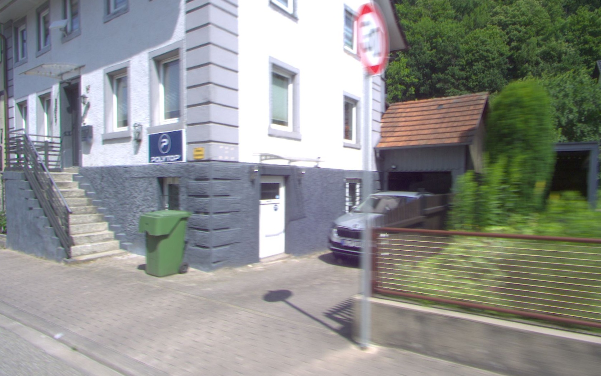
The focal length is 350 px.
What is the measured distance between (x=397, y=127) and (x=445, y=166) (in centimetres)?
240

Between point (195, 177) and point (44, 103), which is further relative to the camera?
point (44, 103)

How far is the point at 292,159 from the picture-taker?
8.06 meters

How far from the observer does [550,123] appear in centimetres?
434

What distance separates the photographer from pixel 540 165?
14.2ft

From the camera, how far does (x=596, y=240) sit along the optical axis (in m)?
2.57

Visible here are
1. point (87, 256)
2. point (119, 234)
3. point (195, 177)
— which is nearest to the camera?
point (195, 177)

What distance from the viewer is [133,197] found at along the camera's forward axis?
7971 mm

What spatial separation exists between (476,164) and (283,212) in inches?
305

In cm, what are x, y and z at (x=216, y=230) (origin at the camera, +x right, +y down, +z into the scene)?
(-152, 75, 650)

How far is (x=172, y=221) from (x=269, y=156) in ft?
8.04

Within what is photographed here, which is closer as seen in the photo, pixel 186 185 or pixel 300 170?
pixel 186 185

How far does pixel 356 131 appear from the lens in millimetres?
11263

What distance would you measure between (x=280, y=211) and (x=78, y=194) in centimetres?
502

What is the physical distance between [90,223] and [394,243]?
7344 millimetres

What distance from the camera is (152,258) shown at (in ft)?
19.8

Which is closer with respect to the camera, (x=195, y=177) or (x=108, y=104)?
(x=195, y=177)

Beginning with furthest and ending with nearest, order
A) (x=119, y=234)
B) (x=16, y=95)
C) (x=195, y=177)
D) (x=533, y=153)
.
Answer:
(x=16, y=95), (x=119, y=234), (x=195, y=177), (x=533, y=153)

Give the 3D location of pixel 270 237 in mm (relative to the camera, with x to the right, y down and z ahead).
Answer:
(-684, 1082, 8030)

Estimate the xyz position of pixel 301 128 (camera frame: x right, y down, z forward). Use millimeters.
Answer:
(19, -1393, 8639)

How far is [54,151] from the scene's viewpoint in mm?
10471

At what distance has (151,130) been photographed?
7.57 metres

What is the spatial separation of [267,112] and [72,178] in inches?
219
